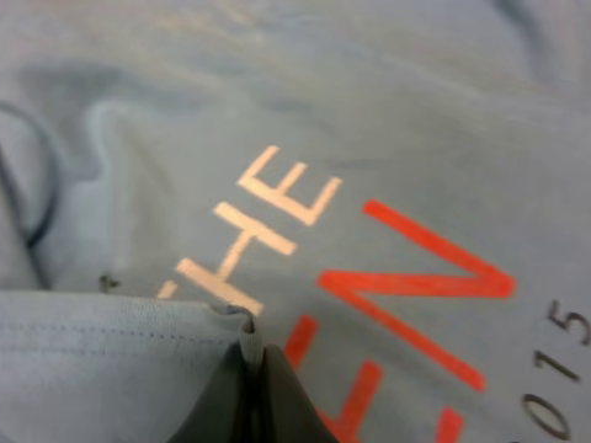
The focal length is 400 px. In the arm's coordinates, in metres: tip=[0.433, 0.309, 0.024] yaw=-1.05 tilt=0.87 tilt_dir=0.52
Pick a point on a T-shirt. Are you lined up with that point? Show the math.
T-shirt: at (352, 166)
Going straight down, the gripper lands at: (252, 375)
Offset right in the image ≈ 0.037 m
Offset up in the image ≈ 0.075 m
Image right, in the arm's axes = (cos(yaw), sin(yaw)) = (cos(-1.05), sin(-1.05)) = (0.498, -0.867)
Image up, in the arm's axes = (-sin(yaw), cos(yaw)) = (0.867, 0.498)
Move = offset right × image right + offset up × image up = 0.037 × (0.498, -0.867) + 0.075 × (0.867, 0.498) = (0.083, 0.005) m
New position = tip + move = (0.433, 0.309) + (0.083, 0.005) = (0.516, 0.314) m
Length of the move = √(0.083² + 0.005²) = 0.083 m
Lined up (within 0.02 m)? 0.083 ≥ 0.02, so no
